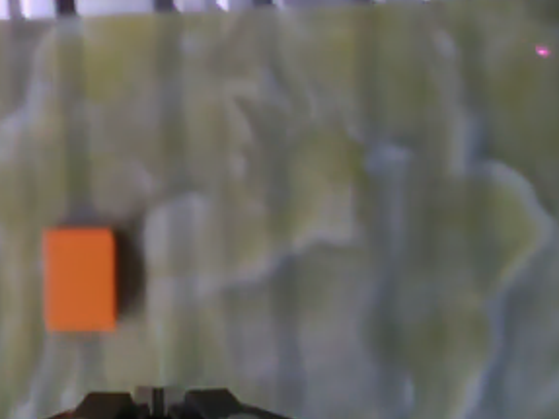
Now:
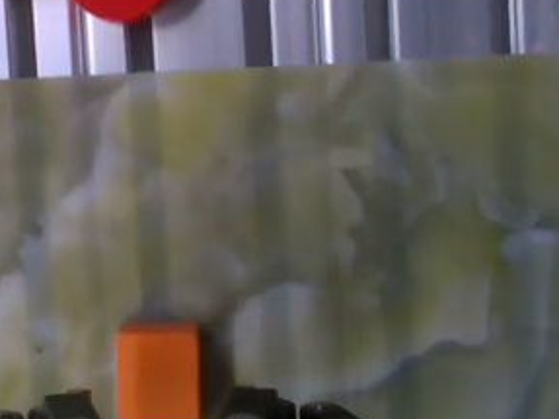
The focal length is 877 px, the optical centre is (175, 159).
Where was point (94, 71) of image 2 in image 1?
[27, 14]
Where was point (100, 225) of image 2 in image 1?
[31, 144]
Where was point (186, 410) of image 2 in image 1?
[104, 298]
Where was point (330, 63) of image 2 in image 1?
[224, 9]
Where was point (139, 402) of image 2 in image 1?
[64, 292]
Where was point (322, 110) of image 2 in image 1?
[217, 48]
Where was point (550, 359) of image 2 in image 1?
[404, 255]
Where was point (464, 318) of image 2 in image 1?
[334, 221]
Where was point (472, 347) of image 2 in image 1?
[340, 245]
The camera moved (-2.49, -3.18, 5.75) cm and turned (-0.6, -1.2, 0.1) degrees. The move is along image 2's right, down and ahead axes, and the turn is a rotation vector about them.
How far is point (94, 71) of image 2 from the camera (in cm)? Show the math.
Same point in image 1: (27, 14)
Lens distortion: small
With the camera's turn undone = (27, 14) rotated by (0.6, 1.2, -0.1) degrees = (45, 5)
Shift in y = 5 - 71 = -66 px
Pixels from centre = 5 - 159 = -154 px
Depth = (focal length * move down - pixels from centre * move ahead) / shift = (877 * (-3.18) - (-154) * 5.75) / (-66) = (-2788.86 - (-885.5)) / (-66) = -1903.36 / (-66) = 28.8 cm
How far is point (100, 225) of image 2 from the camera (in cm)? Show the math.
Same point in image 1: (31, 144)
Lens distortion: small
With the camera's turn undone = (31, 144) rotated by (0.6, 1.2, -0.1) degrees = (50, 135)
Shift in y = 135 - 225 = -90 px
Pixels from centre = 135 - 159 = -24 px
Depth = (focal length * move down - pixels from centre * move ahead) / shift = (877 * (-3.18) - (-24) * 5.75) / (-90) = (-2788.86 - (-138)) / (-90) = -2650.86 / (-90) = 29.5 cm
